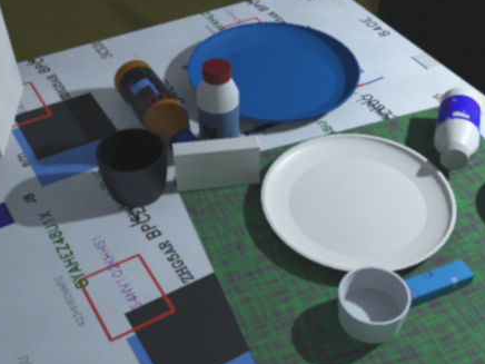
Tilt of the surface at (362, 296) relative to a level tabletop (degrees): 0
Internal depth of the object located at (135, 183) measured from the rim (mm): 51
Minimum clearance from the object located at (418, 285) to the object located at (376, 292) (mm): 9
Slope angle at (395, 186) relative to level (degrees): 0
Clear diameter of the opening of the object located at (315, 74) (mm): 215
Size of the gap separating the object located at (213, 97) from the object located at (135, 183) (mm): 52
